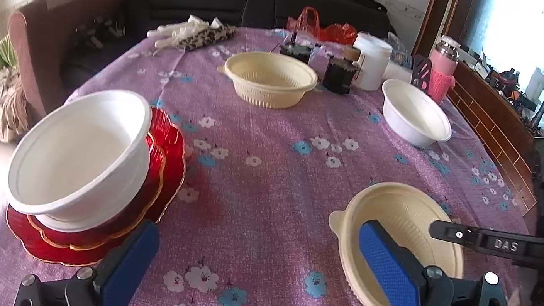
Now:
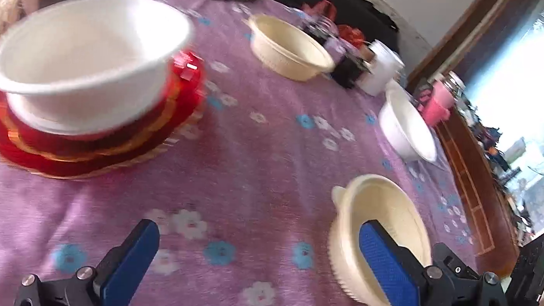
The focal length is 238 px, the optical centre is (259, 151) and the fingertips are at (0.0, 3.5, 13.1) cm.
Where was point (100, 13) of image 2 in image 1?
[81, 114]
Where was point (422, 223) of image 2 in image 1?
[444, 214]
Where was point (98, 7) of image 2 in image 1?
[77, 110]
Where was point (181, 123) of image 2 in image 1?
[176, 191]
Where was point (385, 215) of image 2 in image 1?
[405, 217]
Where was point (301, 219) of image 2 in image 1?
[309, 250]
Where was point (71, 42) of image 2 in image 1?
[66, 145]
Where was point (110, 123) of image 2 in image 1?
[114, 212]
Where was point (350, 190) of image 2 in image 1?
[349, 211]
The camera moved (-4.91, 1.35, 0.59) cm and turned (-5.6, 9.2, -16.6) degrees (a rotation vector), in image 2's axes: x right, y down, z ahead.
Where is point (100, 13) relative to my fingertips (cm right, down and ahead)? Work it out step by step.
In image 1: (81, 114)
Lens distortion: large, but it mostly cancels out here
Corrected for the turn = (81, 114) rotated by (5.6, -9.2, 16.6) degrees = (32, 17)
Disparity in x = 32 - 100 = -68 px
Pixels from centre = 32 - 259 = -227 px
Depth = (focal length * move right - pixels from centre * move ahead) / disparity = (238 * (-4.91) - (-227) * 0.59) / (-68) = (-1168.58 - (-133.93)) / (-68) = -1034.65 / (-68) = 15.2 cm
Right of the camera ≈ -14.4 cm
Down from the camera ≈ -12.5 cm
From the fingertips = (right, down, depth) - fingertips = (-14.4, -12.5, 15.2) - (0.0, 3.5, 13.1) = (-14.4, -16.0, 2.1) cm
Between the fingers? no
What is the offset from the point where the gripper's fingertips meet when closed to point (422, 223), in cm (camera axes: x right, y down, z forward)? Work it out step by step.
In image 1: (444, 214)
Lens distortion: large, but it mostly cancels out here
Corrected for the turn = (444, 214) rotated by (5.6, -9.2, 16.6) degrees = (367, 224)
Disparity in x = 367 - 422 = -55 px
Pixels from centre = 367 - 259 = 108 px
Depth = (focal length * move right - pixels from centre * move ahead) / disparity = (238 * (-4.91) - 108 * 0.59) / (-55) = (-1168.58 - 63.72) / (-55) = -1232.3 / (-55) = 22.4 cm
Right of the camera ≈ 19.2 cm
Down from the camera ≈ 8.5 cm
From the fingertips = (right, down, depth) - fingertips = (19.2, 8.5, 22.4) - (0.0, 3.5, 13.1) = (19.2, 5.0, 9.3) cm
Between the fingers? no
